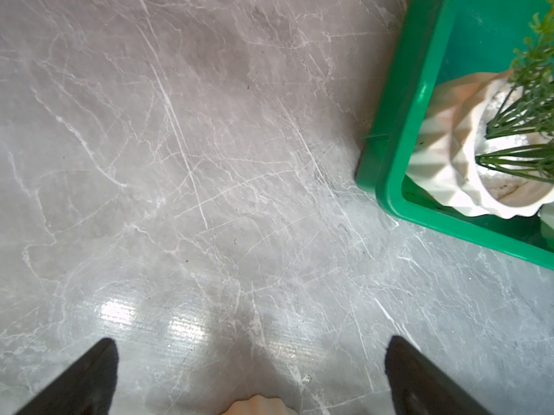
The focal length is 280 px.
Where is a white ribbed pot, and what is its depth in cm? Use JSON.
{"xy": [441, 170], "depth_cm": 17.6}
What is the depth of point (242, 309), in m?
0.228
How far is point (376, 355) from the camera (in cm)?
25.9
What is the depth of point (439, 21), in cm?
16.9
